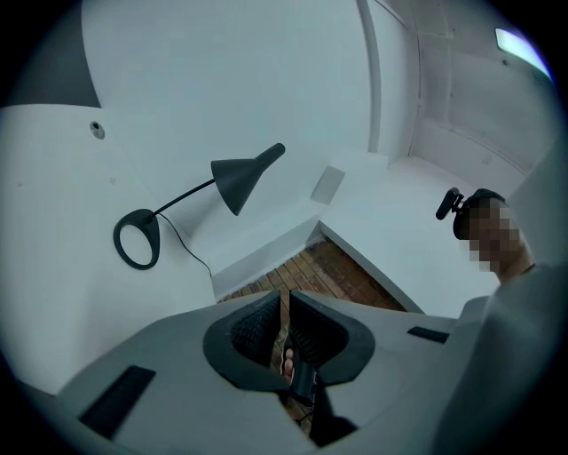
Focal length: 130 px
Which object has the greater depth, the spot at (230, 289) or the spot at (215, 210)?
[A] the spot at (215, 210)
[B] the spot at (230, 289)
B
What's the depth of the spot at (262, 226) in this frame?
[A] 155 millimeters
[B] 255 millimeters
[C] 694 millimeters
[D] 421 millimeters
C
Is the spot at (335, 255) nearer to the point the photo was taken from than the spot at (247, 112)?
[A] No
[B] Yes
A
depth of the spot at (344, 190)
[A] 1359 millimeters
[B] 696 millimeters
B
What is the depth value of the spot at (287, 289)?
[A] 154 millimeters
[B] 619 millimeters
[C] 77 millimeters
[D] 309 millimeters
B
